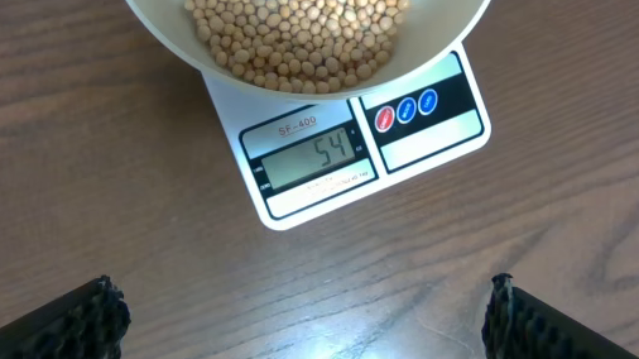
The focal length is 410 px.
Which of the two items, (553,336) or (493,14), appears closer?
(553,336)

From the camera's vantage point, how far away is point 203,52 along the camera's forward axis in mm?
230

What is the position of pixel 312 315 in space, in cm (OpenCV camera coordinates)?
(-0.4, 8.4, 25.7)

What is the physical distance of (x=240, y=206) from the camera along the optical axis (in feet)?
0.836

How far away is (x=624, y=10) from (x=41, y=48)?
0.394m

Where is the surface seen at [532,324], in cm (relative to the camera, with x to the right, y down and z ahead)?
(4.4, 3.0, 8.6)

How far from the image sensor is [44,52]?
0.244 metres

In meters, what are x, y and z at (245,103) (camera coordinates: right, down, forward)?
(-0.043, -0.045, 0.236)

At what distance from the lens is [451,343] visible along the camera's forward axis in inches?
10.43

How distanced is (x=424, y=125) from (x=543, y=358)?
7.22 inches

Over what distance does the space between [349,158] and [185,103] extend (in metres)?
0.108

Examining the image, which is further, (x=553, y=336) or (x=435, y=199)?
(x=435, y=199)

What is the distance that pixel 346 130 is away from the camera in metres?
0.245

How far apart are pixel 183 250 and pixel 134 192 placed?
47mm

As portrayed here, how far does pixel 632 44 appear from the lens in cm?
29.0

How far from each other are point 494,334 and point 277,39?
193mm

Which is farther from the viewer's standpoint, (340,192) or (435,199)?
(435,199)

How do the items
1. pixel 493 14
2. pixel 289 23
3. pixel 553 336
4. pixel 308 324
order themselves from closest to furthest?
1. pixel 553 336
2. pixel 289 23
3. pixel 308 324
4. pixel 493 14

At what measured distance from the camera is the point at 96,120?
24.7 cm

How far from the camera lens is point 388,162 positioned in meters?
0.249

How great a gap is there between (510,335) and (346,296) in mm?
172

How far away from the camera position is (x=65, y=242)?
24.2 cm

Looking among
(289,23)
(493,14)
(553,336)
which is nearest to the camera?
(553,336)
